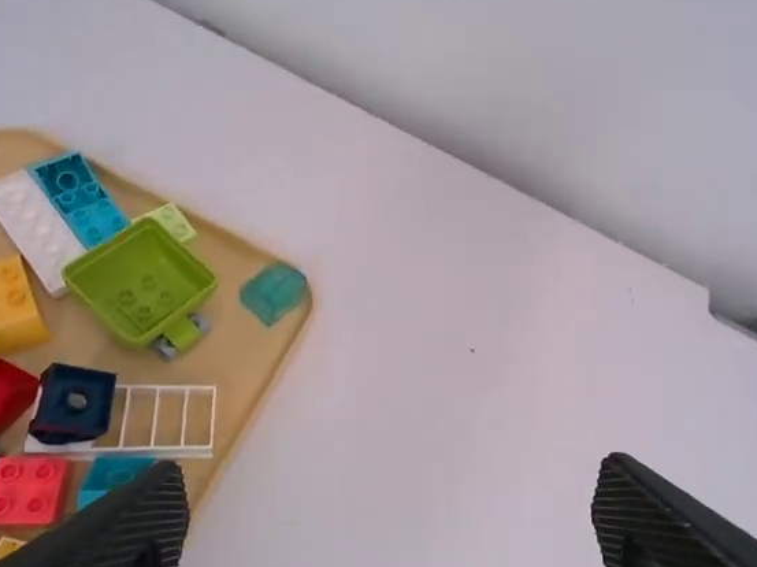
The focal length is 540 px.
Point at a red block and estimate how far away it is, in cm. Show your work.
Location: (26, 490)
Endpoints: (27, 456), (27, 526)
Size in pixels = 526 - 456 = 70 px
Real size ≈ 3.4 cm
Depth = focal length × real size / size in pixels = 540 × 3.4 / 70 = 26.2 cm
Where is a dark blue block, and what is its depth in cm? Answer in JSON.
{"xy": [71, 403], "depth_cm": 27.1}
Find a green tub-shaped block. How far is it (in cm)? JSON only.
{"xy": [140, 284], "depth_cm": 33.6}
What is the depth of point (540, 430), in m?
0.388
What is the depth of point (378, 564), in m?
0.317
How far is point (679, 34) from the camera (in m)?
0.382
